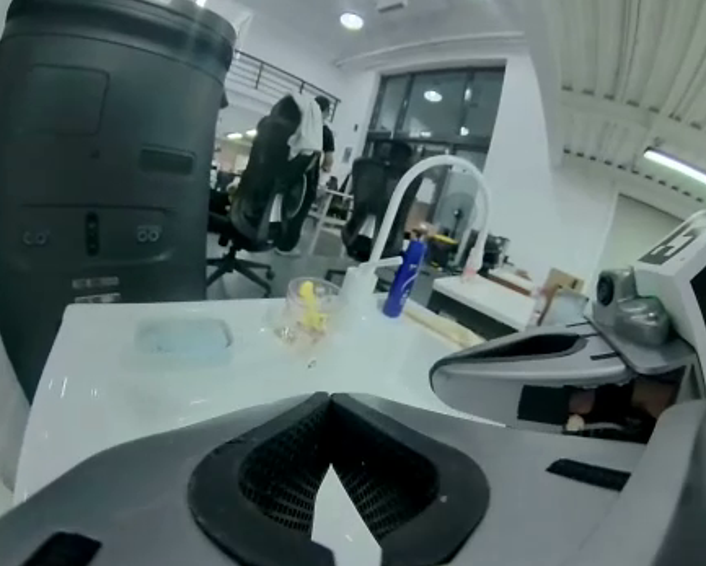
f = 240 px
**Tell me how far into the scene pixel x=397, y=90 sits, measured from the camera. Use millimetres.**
I'd say 5179 mm.

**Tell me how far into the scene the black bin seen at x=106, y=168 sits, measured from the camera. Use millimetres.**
I'd say 298 mm.

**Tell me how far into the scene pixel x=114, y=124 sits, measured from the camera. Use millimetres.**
I'd say 277 mm.

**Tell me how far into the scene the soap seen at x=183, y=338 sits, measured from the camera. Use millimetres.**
I'd say 276 mm.

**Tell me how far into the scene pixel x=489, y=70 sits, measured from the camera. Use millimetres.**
I'd say 3752 mm.

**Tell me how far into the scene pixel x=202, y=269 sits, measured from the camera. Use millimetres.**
I'd say 597 mm.

